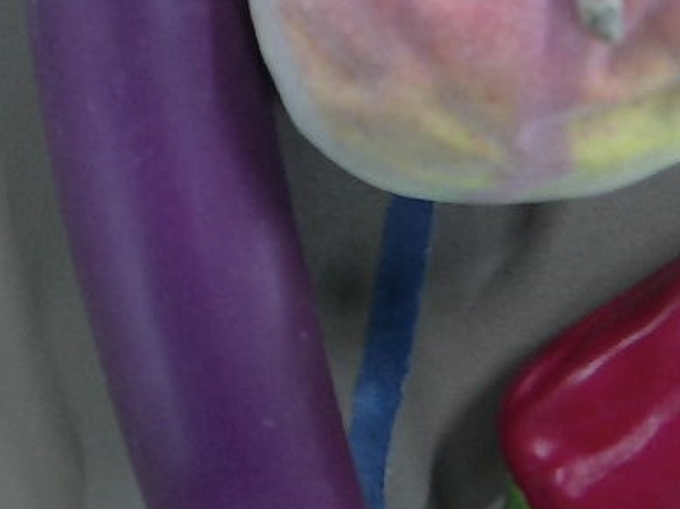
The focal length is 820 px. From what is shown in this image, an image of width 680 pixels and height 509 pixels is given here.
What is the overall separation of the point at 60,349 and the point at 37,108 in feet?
0.160

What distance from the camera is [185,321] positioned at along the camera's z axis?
4.96 inches

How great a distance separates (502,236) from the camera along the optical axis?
17.0 centimetres

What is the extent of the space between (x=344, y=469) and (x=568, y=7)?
0.082m

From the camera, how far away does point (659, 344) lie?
0.144 metres

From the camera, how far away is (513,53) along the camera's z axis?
0.104 meters

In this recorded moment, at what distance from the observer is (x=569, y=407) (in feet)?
0.484

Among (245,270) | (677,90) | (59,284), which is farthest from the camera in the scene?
(59,284)

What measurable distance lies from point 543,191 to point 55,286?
97 mm

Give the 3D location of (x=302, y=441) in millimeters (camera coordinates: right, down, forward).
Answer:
(-6, 30, 134)

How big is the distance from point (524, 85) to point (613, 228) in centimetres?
7.6

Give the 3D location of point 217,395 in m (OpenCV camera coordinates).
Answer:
(-0.019, 0.022, 0.128)

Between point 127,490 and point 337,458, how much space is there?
51 millimetres

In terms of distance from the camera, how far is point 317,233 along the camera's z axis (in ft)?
0.544

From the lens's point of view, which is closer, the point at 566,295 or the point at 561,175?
the point at 561,175

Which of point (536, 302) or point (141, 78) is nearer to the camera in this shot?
point (141, 78)

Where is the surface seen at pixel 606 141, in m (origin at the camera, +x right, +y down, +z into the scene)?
(0.035, -0.015, 0.110)

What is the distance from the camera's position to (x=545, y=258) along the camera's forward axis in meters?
0.171

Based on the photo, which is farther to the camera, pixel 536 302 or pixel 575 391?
pixel 536 302

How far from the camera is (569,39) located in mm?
104

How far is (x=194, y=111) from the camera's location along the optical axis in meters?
0.124

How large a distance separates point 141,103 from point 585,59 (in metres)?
0.063

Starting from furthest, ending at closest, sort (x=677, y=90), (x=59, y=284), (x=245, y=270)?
(x=59, y=284)
(x=245, y=270)
(x=677, y=90)
